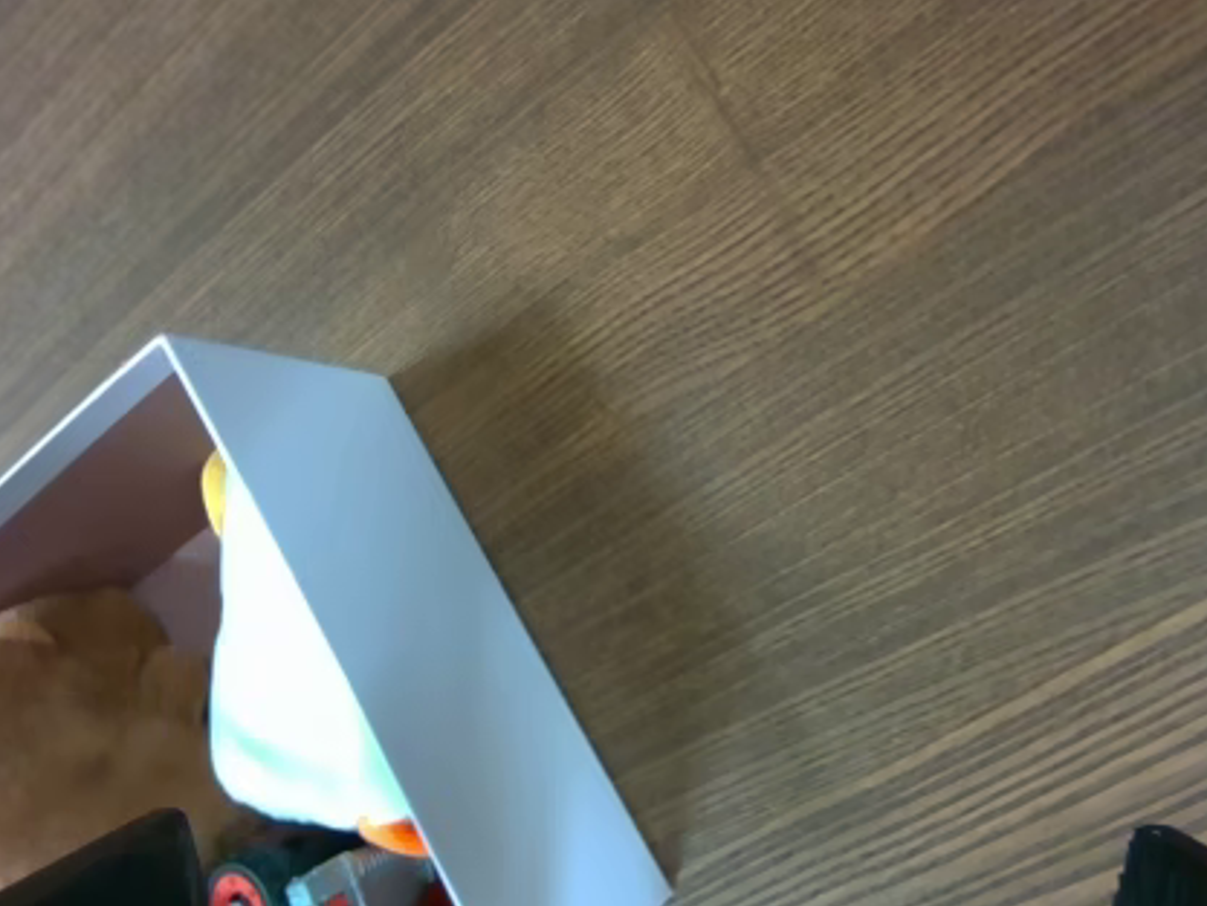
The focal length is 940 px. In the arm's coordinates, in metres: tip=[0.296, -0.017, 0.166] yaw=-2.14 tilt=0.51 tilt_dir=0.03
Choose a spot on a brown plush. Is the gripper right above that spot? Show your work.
Brown plush: at (50, 725)
Going straight down, the gripper lands at: (868, 631)
Error right in the picture: about -0.237 m
Error up in the picture: about -0.032 m
Picture right, in the arm's axes = (cos(yaw), sin(yaw)) = (cos(-2.14), sin(-2.14)) = (-0.539, -0.842)
Picture up, in the arm's axes = (-sin(yaw), cos(yaw)) = (0.842, -0.539)
Move = error right * picture right + error up * picture up = -0.237 * (-0.539, -0.842) + (-0.032) * (0.842, -0.539) = (0.101, 0.217) m
New position = tip + move = (0.296, -0.017) + (0.101, 0.217) = (0.397, 0.200) m
Distance to move = sqrt(0.101^2 + 0.217^2) = 0.239 m
Lined up (within 0.02 m)? 0.239 >= 0.02, so no
